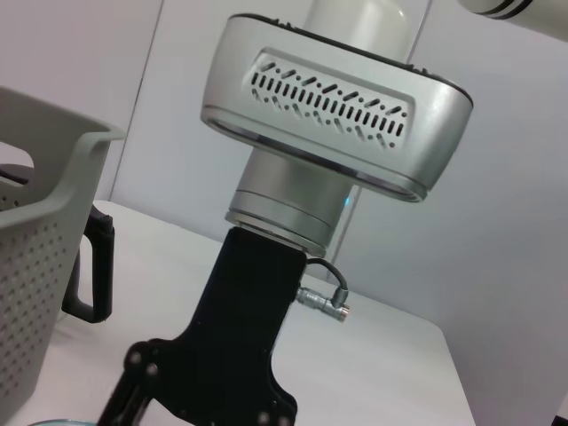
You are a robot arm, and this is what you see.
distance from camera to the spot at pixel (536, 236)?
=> Relative to the camera, the spot at pixel (536, 236) sits at a depth of 78.9 cm.
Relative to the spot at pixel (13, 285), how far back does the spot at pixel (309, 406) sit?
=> The range offset of the spot at pixel (309, 406) beyond the spot at pixel (13, 285) is 20.2 cm.
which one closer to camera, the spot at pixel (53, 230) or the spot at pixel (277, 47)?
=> Of the two, the spot at pixel (53, 230) and the spot at pixel (277, 47), the one nearest the camera is the spot at pixel (277, 47).
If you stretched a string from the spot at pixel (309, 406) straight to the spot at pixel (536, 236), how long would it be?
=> In the real scene, the spot at pixel (309, 406) and the spot at pixel (536, 236) are separated by 48.8 cm, point to point.
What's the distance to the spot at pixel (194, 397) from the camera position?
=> In camera coordinates, the spot at pixel (194, 397) has a depth of 25.1 cm.
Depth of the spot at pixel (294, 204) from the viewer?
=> The spot at pixel (294, 204) has a depth from the camera of 25.1 cm.
